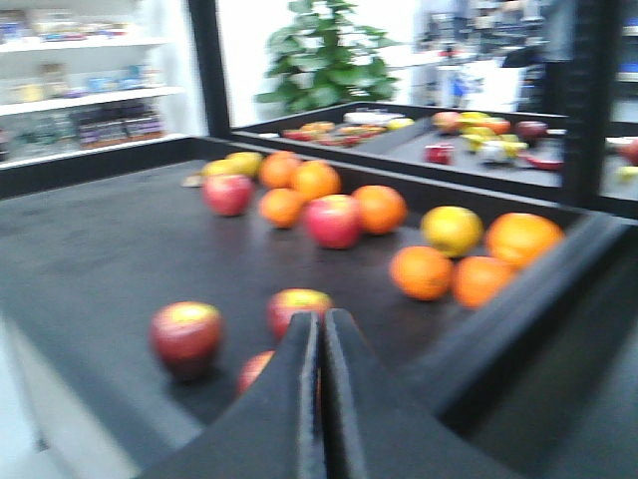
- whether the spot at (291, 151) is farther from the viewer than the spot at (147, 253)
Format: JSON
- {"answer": true}
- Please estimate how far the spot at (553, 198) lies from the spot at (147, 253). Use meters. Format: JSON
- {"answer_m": 0.755}
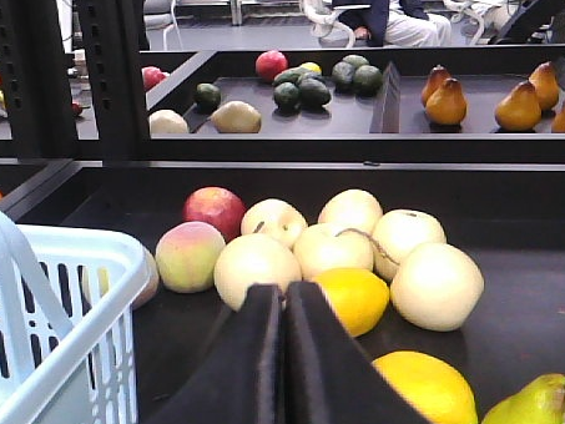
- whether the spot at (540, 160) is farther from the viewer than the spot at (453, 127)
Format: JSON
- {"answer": false}
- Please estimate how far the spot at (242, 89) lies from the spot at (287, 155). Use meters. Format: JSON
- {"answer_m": 0.600}
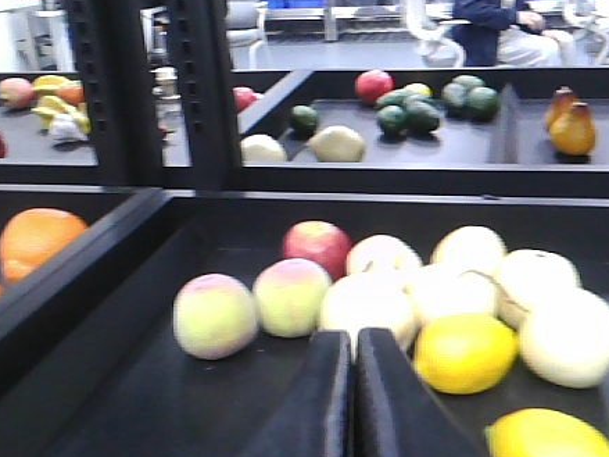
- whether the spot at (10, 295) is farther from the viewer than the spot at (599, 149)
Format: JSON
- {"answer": false}
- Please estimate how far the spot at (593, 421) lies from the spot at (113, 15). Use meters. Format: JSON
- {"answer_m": 0.715}
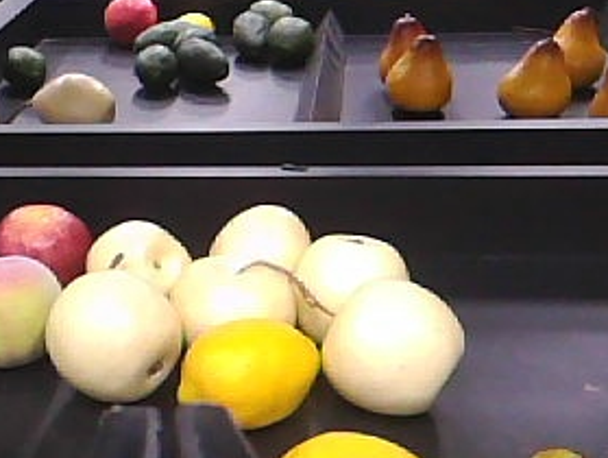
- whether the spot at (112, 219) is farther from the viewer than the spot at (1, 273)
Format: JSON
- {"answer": true}
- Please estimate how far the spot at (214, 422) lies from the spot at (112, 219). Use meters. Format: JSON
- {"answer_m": 0.797}
